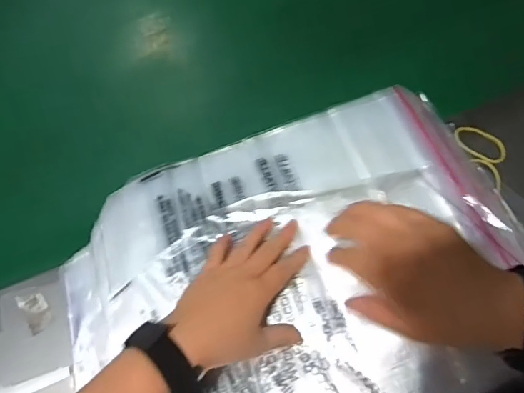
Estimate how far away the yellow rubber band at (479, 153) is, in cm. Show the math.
Edge pixels: (455, 133), (506, 156)
True span ≈ 6.5 cm
Span in the image = √((506 - 455)² + (156 - 133)²) = 56 px
Focal length ≈ 440 px
Depth = focal length · true span / span in the image = 440 · 6.5 / 56 = 51.1 cm
